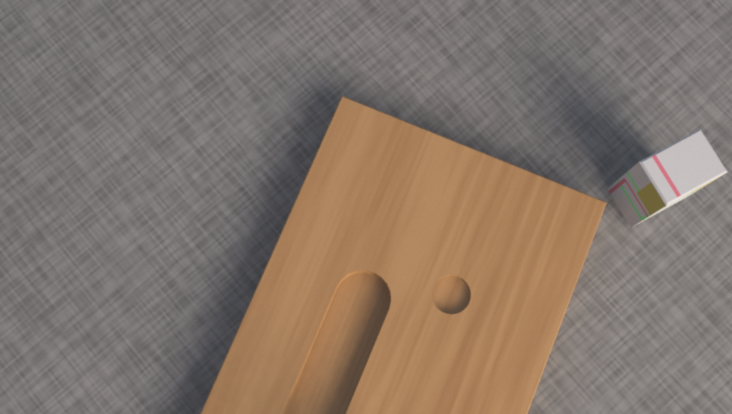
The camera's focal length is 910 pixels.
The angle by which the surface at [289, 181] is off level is 0 deg.
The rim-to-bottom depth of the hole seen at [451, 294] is 0.4 cm.
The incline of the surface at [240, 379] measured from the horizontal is 0 deg.
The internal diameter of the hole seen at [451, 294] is 1.7 cm.
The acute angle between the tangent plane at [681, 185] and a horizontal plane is 0 deg.
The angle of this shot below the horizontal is 79 deg.
